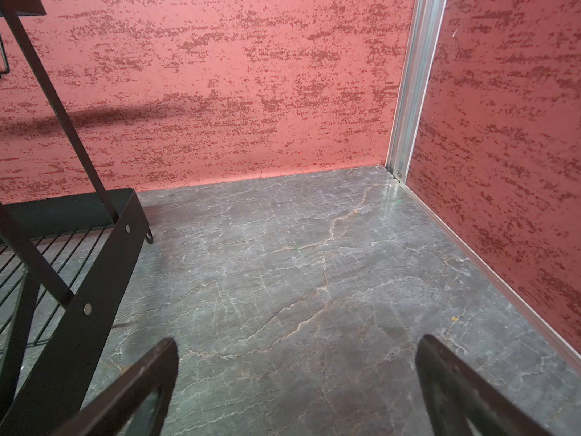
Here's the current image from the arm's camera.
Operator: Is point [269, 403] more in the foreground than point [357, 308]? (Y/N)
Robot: Y
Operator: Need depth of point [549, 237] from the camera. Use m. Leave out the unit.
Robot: 0.253
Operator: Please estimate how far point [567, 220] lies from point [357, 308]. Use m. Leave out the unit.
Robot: 0.220
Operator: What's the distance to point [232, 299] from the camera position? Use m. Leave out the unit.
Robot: 0.255
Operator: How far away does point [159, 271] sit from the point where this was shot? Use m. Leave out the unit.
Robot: 0.289
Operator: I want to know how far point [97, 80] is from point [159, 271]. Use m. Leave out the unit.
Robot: 0.291
